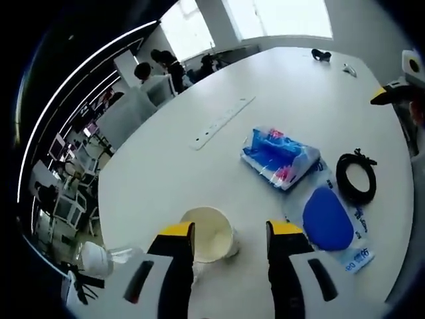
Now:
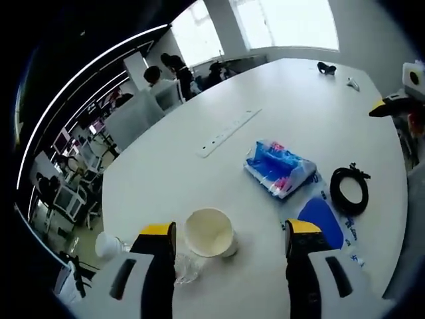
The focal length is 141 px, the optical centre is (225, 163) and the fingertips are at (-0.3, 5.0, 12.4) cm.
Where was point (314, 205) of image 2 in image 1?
[320, 195]
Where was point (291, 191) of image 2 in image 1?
[294, 181]
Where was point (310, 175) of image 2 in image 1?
[314, 162]
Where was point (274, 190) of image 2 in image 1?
[276, 181]
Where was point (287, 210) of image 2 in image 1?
[291, 202]
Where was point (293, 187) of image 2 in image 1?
[297, 177]
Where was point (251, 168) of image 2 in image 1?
[248, 158]
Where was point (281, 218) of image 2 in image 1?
[285, 212]
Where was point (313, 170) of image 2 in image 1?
[317, 157]
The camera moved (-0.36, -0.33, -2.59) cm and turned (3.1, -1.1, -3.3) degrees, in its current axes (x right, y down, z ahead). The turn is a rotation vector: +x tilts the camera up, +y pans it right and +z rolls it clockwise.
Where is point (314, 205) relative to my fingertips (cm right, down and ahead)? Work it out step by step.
In image 1: (320, 195)
Lens distortion: too large to triangulate
Estimated depth: about 20.4 cm
Right of the camera: about 15.5 cm
Down from the camera: about 7.2 cm
Offset = (right, down, depth) - fingertips = (15.5, 7.2, 20.4) - (-0.3, 5.0, 12.4) = (15.8, 2.2, 8.0) cm
Would the fingertips close on that exact spot? no
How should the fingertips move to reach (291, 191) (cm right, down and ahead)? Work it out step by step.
In image 1: (294, 181)
Lens distortion: small
Without the rotation = (294, 181) rotated by (-3.1, 1.1, 3.3) degrees = (297, 193)
Disparity in x = 297 - 291 = 6 px, too small to triangulate
Estimated depth: about 22.1 cm
Right of the camera: about 11.2 cm
Down from the camera: about 4.7 cm
Offset = (right, down, depth) - fingertips = (11.2, 4.7, 22.1) - (-0.3, 5.0, 12.4) = (11.5, -0.3, 9.7) cm
Would the fingertips close on that exact spot? no
